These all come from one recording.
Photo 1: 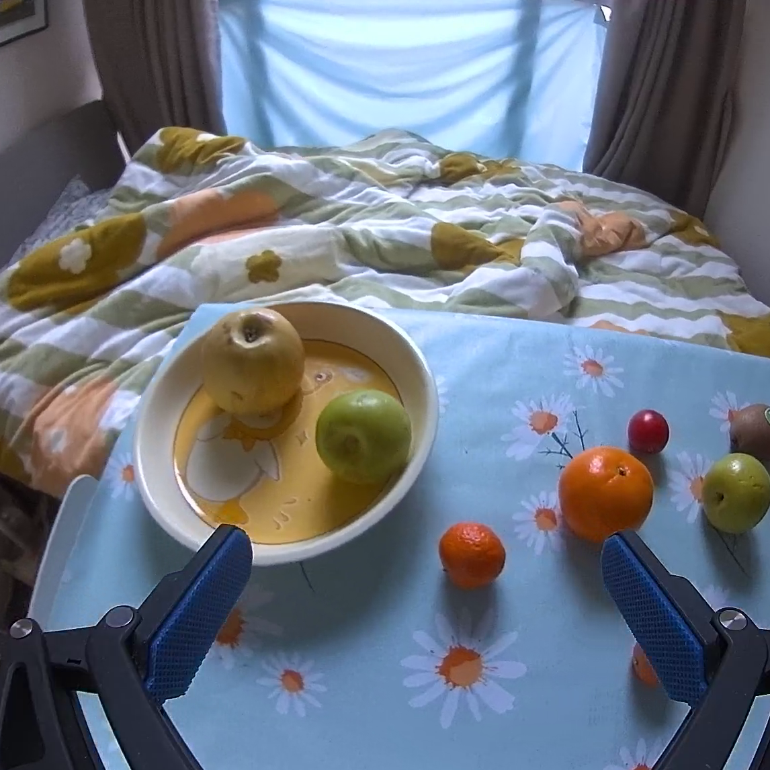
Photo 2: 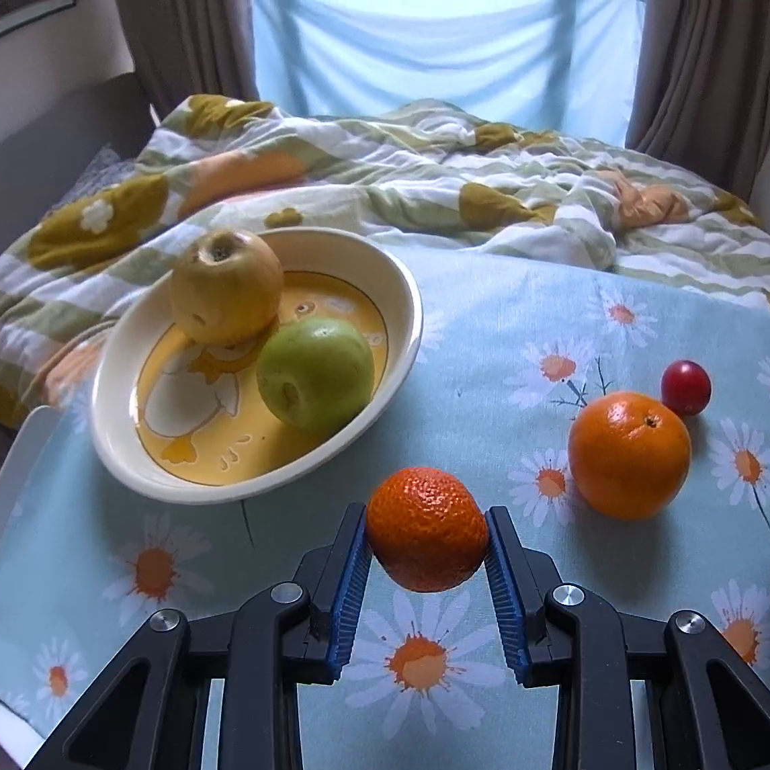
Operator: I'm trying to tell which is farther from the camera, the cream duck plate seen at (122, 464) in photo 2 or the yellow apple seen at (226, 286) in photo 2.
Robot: the yellow apple
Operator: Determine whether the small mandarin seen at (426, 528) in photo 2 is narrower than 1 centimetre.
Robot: no
